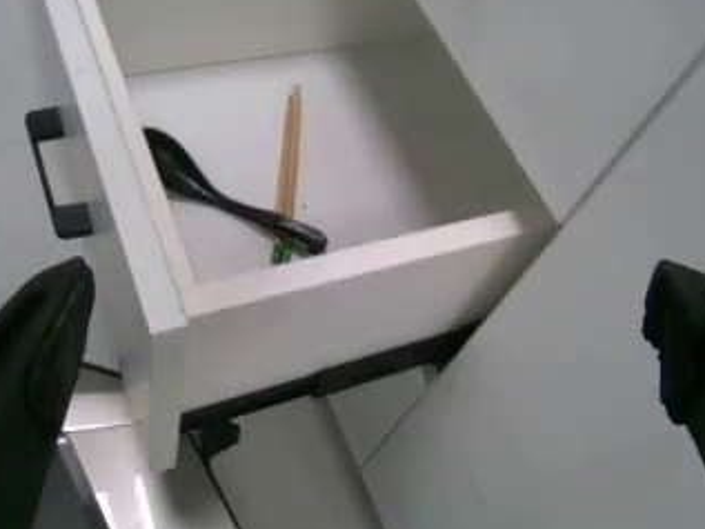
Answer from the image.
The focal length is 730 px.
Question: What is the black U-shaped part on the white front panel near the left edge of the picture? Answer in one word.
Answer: Handle

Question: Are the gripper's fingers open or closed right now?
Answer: The gripper is open, with its two fingers far apart.

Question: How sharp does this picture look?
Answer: Slightly soft and grainy

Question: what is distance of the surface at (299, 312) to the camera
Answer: about 0.410 meters

